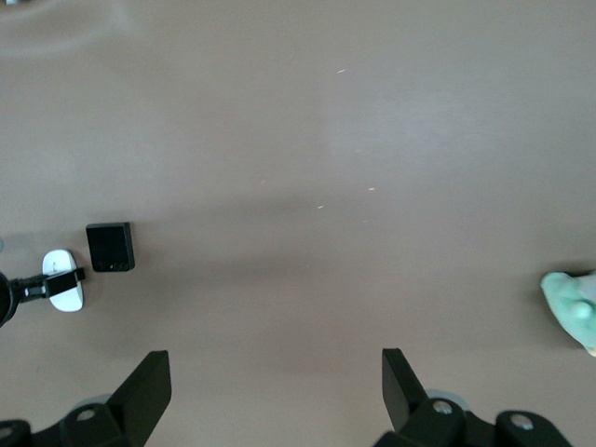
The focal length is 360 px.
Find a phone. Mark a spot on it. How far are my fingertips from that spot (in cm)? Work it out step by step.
Where the fingertips would meet: pixel (276, 356), depth ~ 16.4 cm
Phone: pixel (110, 248), depth ~ 60.5 cm
Forward = object depth - fingertip depth = 60.5 - 16.4 = 44.1 cm
Right of the fingertips ~ -31.0 cm
Down from the fingertips ~ -2.1 cm
Straight-line distance = sqrt(forward**2 + right**2 + down**2) = sqrt(44.1**2 + (-31.0)**2 + (-2.1)**2) = 53.9 cm
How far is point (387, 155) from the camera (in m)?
0.537
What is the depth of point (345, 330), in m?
0.592
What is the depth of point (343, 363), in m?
0.603
